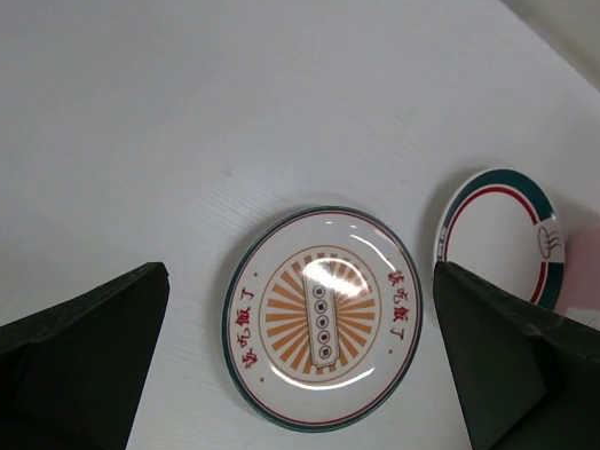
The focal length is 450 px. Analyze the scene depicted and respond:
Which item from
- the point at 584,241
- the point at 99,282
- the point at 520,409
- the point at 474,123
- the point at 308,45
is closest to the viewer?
the point at 520,409

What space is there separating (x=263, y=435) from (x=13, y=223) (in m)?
0.233

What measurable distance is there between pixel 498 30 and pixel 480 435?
460 mm

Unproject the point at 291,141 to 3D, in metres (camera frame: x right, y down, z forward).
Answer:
(-0.007, -0.067, 0.359)

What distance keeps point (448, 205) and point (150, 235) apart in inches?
10.05

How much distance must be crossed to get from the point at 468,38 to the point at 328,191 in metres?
0.225

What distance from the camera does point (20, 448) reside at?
79 mm

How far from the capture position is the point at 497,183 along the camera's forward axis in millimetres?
437

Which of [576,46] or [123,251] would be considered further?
[576,46]

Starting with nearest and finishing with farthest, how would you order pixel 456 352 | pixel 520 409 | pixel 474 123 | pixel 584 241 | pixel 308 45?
pixel 520 409 < pixel 456 352 < pixel 308 45 < pixel 474 123 < pixel 584 241

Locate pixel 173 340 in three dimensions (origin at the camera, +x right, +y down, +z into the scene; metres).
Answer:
(-0.090, 0.082, 0.322)

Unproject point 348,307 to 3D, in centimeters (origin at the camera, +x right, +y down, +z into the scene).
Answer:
(4.1, 6.9, 37.7)

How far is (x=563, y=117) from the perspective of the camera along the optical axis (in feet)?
1.627

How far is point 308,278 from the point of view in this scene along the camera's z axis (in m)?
0.363

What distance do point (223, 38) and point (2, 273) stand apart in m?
0.220

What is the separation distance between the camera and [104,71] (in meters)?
0.303

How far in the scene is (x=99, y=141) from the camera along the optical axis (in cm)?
30.2

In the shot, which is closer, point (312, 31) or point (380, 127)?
point (312, 31)

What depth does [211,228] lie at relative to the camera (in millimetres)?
332

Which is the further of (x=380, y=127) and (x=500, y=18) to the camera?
(x=500, y=18)

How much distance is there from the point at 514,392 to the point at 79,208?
0.932 feet

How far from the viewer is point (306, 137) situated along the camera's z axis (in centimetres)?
36.5

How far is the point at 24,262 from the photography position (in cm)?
28.6
